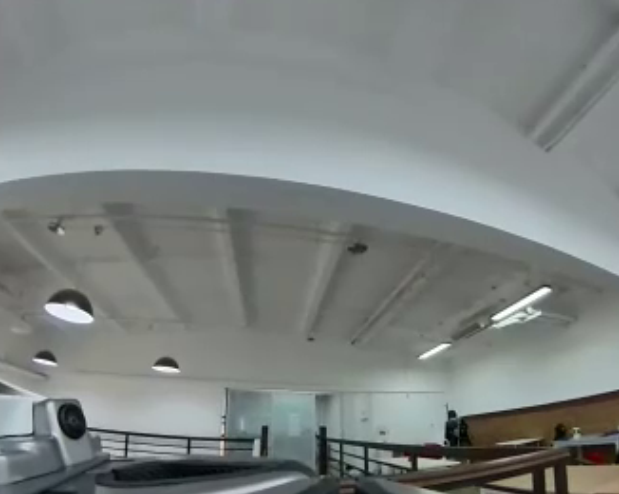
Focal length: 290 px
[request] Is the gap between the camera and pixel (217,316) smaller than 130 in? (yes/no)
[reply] no
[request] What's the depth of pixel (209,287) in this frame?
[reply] 532.2 cm from the camera.
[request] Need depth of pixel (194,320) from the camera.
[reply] Close to 651.8 cm.
